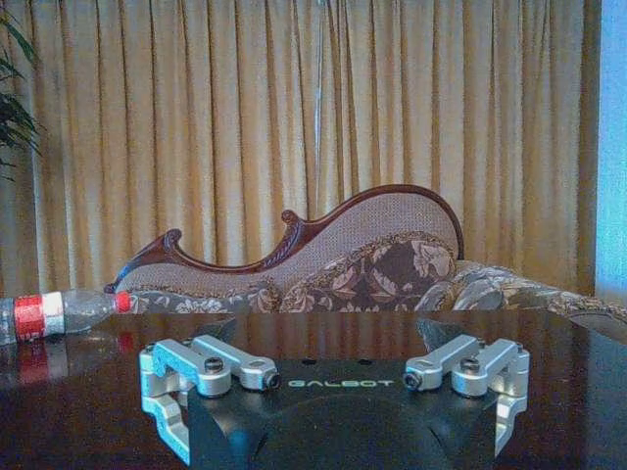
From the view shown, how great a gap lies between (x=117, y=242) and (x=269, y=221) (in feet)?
3.204

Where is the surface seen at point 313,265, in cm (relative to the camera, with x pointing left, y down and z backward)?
(-2.0, 12.8, -176.0)

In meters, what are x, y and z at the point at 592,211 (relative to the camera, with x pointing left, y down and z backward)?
(-1.667, -0.153, -2.244)

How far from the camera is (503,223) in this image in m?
2.349

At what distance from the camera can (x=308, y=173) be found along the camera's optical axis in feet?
7.560

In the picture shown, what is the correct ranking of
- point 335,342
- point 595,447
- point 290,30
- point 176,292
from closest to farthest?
point 595,447
point 335,342
point 176,292
point 290,30

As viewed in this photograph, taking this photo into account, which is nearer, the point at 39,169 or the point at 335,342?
the point at 335,342

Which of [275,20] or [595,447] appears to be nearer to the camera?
[595,447]

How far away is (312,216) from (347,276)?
0.818 metres

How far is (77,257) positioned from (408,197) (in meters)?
2.010

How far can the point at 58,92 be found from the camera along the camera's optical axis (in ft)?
7.600

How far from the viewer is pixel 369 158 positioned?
2.329 metres

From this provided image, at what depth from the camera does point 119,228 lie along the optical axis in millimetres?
2386

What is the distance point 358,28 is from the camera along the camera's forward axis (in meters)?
2.273

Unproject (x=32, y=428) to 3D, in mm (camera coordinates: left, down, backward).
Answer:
(232, 160, -319)

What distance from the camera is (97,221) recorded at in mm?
2381

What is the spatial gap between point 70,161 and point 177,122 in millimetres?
720

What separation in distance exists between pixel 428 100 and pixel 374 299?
4.597 feet

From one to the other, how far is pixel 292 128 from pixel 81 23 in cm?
142.7

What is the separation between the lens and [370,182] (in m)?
2.337

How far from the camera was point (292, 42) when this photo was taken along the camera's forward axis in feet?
7.428

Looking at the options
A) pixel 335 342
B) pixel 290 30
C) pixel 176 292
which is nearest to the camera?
pixel 335 342

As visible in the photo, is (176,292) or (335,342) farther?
(176,292)
